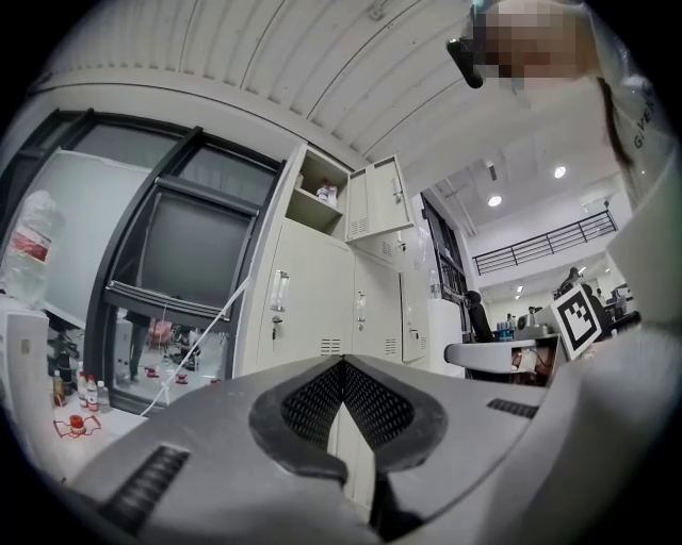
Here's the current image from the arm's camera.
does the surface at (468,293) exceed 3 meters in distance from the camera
nope

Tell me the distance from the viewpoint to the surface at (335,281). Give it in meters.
0.533 meters

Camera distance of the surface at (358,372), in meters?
0.093 meters

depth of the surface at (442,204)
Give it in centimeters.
427.8 centimeters

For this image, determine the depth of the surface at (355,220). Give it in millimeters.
641 millimeters

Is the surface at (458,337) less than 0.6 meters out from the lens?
nope

